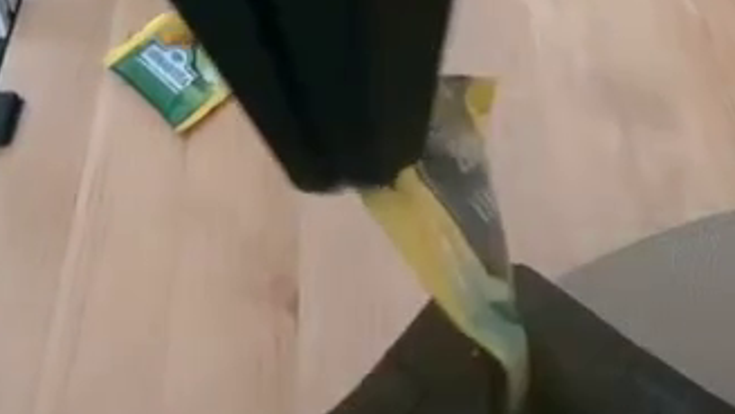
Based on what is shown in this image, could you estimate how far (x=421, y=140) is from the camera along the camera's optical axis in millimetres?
71

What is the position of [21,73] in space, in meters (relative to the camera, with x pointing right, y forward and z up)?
(-0.158, 0.344, 0.062)

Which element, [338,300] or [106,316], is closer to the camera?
[338,300]

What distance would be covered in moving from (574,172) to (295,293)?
0.099 m

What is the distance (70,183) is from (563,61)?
19.7 cm

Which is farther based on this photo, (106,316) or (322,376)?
(106,316)

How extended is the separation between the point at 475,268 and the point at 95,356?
0.202 metres

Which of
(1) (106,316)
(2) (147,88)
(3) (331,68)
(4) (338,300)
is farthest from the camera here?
(2) (147,88)

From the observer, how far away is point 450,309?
8.3 centimetres

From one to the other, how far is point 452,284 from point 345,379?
0.149 m

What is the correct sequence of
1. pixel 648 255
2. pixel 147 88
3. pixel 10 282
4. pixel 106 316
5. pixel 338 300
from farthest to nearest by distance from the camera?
pixel 147 88
pixel 10 282
pixel 106 316
pixel 338 300
pixel 648 255

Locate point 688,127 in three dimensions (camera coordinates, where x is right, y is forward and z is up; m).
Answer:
(0.105, 0.228, 0.026)

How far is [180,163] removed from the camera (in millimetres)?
287

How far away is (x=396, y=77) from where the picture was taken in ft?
0.214

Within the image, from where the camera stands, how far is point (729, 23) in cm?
24.3

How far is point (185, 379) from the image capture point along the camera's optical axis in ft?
0.788

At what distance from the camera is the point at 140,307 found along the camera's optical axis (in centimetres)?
25.9

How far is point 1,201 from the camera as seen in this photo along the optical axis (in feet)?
1.006

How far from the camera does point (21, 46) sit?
0.355m

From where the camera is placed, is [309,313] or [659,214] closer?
[659,214]

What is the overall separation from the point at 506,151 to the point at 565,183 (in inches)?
0.93

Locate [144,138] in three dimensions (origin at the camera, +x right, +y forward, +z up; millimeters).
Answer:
(-88, 299, 28)
